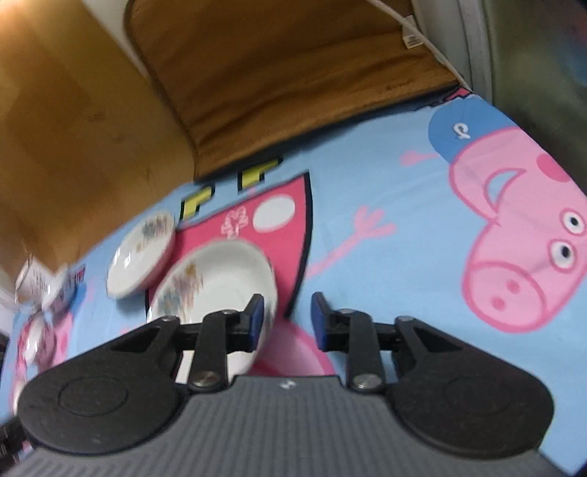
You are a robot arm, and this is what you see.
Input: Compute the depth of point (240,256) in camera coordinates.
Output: Approx. 19.0 cm
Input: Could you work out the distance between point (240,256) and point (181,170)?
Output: Approx. 29.2 cm
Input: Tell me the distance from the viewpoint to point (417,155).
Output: Approx. 21.0 cm
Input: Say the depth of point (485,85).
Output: Approx. 30.7 cm
